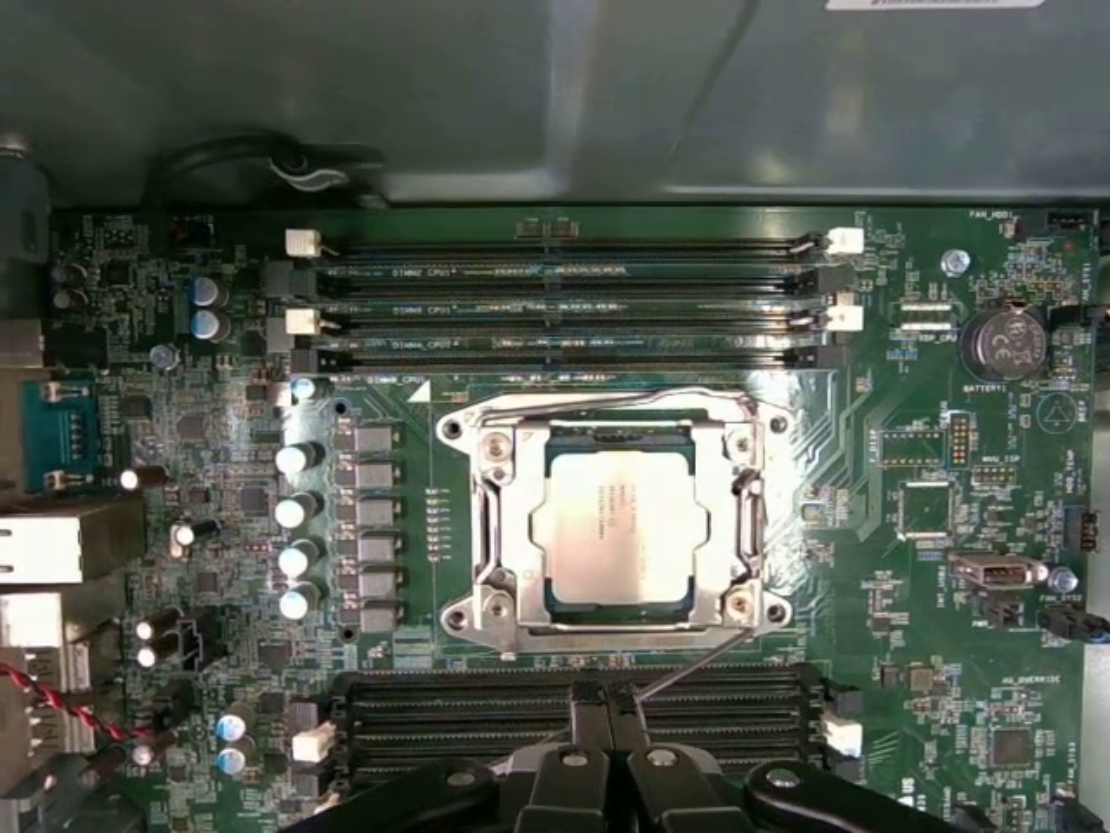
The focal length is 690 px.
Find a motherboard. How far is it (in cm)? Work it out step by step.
Position in the image: (444, 464)
Endpoints: (554, 207), (555, 731)
Size in pixels = √((555 - 554)² + (731 - 207)²) = 524 px
True size ≈ 15.1 cm
Depth = focal length · true size / size in pixels = 690 · 15.1 / 524 = 19.9 cm
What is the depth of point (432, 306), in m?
0.195
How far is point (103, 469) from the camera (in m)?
0.196
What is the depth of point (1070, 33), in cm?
10.6
